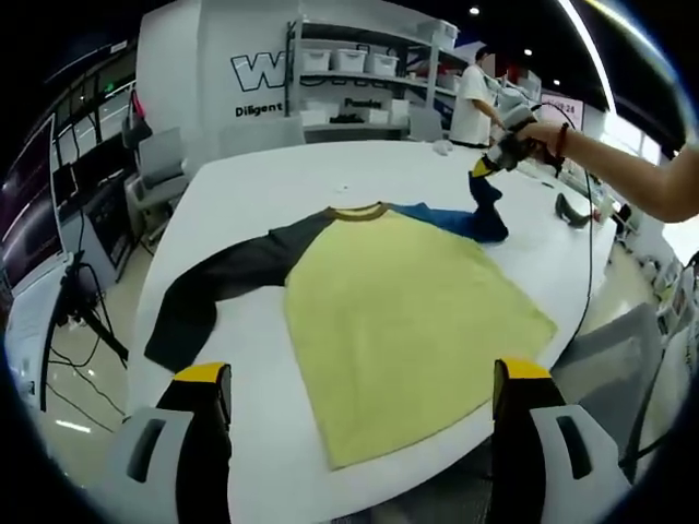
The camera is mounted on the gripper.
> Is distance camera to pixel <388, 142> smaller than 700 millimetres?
nope
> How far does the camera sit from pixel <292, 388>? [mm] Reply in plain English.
Maybe 209 millimetres.
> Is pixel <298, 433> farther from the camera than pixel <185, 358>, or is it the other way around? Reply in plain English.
That would be pixel <185, 358>.
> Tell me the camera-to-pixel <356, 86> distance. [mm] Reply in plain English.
I'd estimate 2260 millimetres.
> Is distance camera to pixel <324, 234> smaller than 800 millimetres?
yep
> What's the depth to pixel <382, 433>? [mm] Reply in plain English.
Maybe 176 millimetres.
